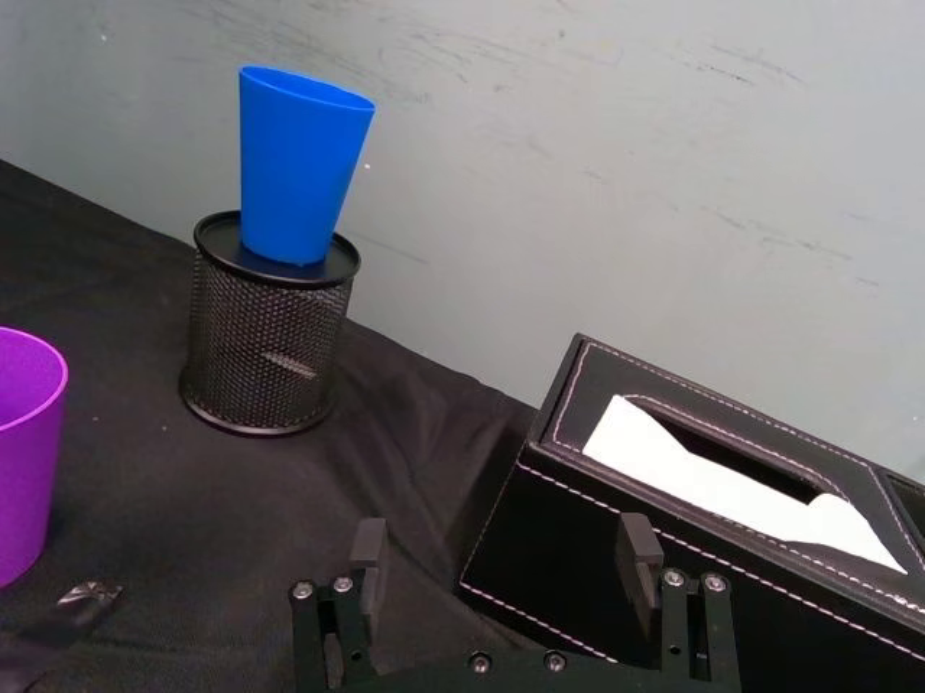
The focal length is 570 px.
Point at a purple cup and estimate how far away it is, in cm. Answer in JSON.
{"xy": [22, 449], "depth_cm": 17.2}
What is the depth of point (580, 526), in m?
0.221
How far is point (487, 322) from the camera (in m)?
0.747
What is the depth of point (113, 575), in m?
0.217
